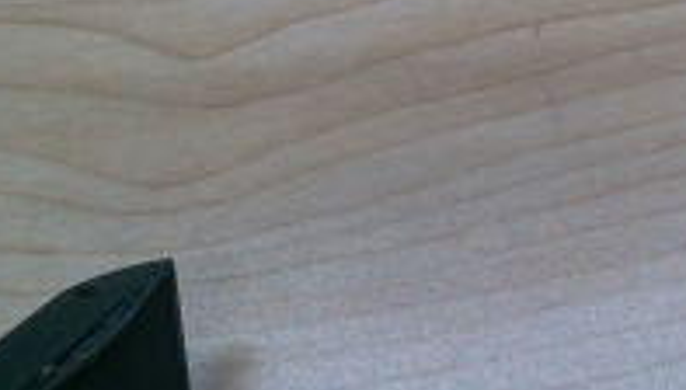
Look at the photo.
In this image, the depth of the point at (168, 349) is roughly 8 cm.
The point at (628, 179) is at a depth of 11 cm.
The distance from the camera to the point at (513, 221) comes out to 11 cm.
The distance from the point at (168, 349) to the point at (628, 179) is 7 cm.
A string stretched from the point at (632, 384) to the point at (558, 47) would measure 6 cm.
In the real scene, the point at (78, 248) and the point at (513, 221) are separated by 6 cm, point to point.
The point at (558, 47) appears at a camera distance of 12 cm.
